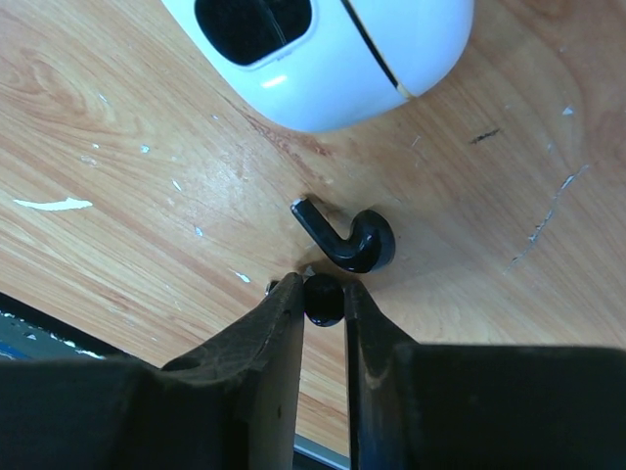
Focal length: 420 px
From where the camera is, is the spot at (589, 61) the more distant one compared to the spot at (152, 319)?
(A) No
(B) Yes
A
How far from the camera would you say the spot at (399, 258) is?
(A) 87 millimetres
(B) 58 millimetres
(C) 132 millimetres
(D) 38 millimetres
C
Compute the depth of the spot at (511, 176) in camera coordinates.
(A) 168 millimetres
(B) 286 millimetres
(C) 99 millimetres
C
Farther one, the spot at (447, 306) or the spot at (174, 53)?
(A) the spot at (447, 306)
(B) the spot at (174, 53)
A
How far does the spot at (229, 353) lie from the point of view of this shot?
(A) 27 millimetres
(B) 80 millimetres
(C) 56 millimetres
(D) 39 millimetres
B
